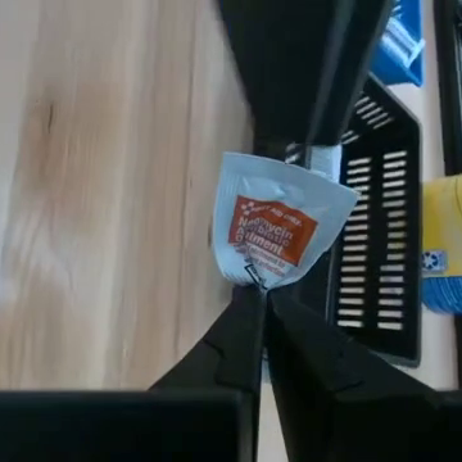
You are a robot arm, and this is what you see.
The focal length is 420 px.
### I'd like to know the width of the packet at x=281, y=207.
Close to 3.0 cm.

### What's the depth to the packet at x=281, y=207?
9.9 cm from the camera.

